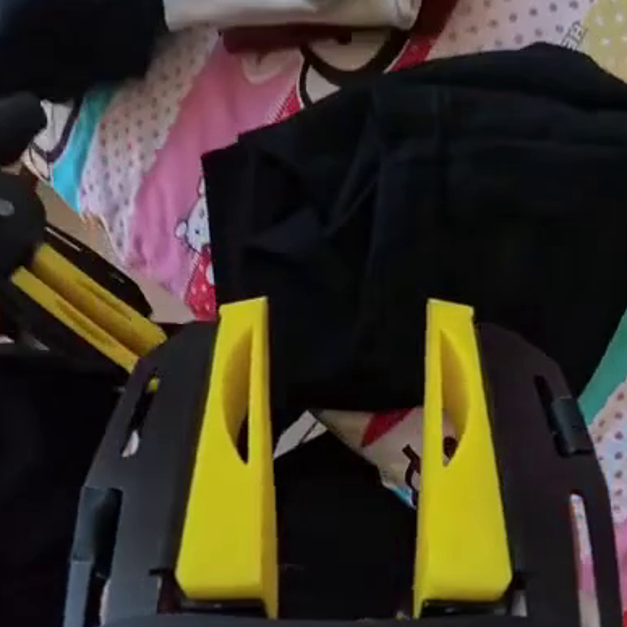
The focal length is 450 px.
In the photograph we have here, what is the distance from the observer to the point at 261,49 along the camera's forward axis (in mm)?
398

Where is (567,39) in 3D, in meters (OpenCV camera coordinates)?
(0.208, -0.230, 0.299)

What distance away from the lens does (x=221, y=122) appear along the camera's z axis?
1.408 feet

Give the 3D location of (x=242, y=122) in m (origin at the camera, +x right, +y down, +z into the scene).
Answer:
(-0.072, -0.188, 0.421)

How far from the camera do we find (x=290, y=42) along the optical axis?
38.6 centimetres

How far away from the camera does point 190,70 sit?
43.3cm

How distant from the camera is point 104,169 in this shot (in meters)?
0.50

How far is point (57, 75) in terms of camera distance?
0.43 meters

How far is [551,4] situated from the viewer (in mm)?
297

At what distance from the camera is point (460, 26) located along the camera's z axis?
1.075 feet

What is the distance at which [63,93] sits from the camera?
0.47 metres
